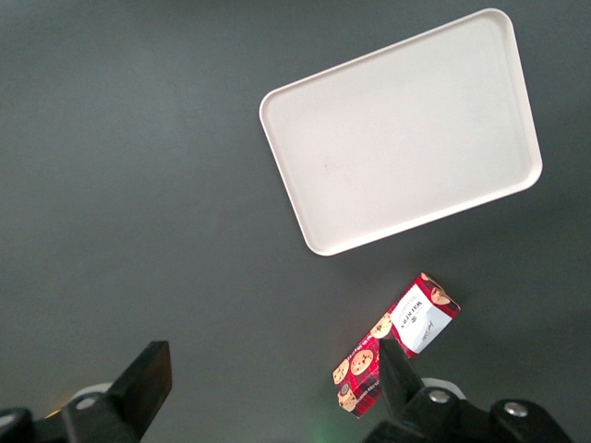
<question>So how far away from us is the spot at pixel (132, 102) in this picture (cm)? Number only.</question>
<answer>53.6</answer>
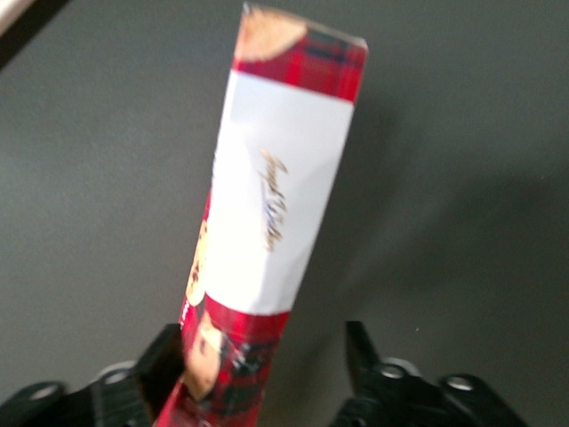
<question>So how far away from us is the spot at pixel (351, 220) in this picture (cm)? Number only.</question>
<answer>19.1</answer>
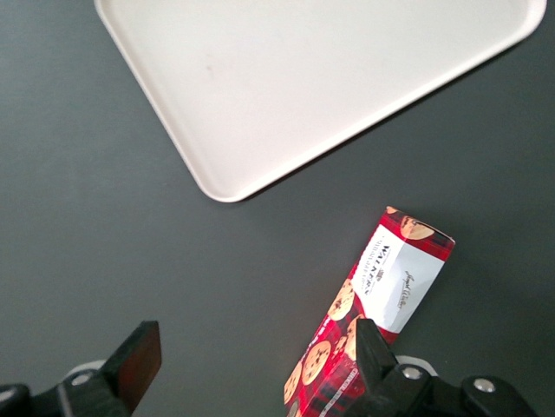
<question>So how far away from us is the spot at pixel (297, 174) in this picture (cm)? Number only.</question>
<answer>35.9</answer>
